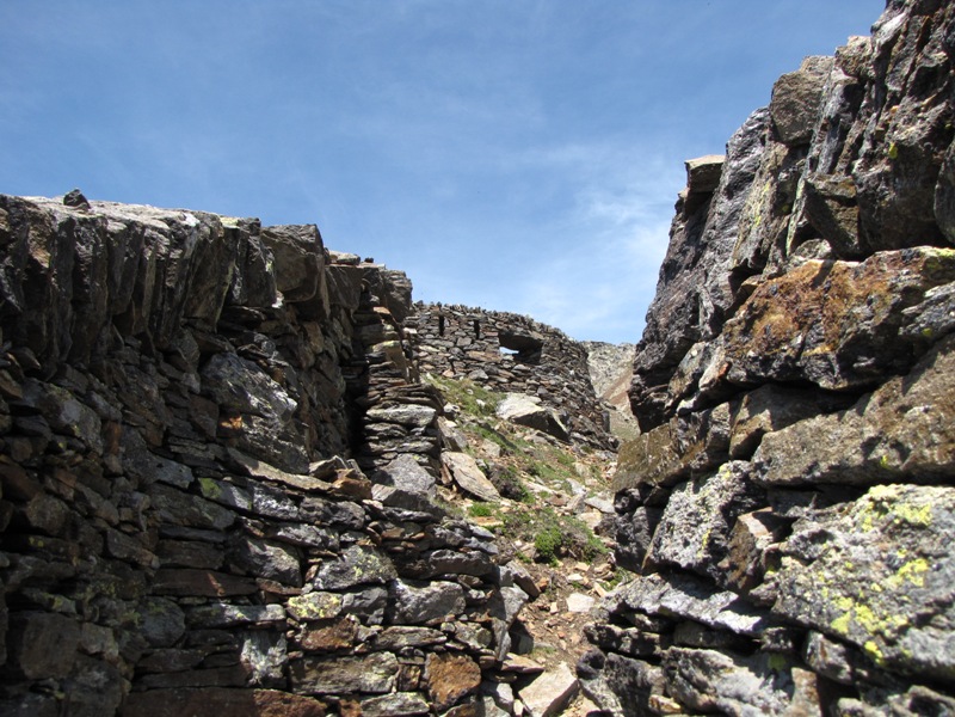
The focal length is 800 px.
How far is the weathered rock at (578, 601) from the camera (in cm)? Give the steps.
Endpoints: (565, 600), (595, 600)
Real size ~ 38.0 cm
Apparent size = 595 - 565 = 30 px
Depth = focal length * real size / apparent size = 800 * 38.0 / 30 = 1013.3 cm
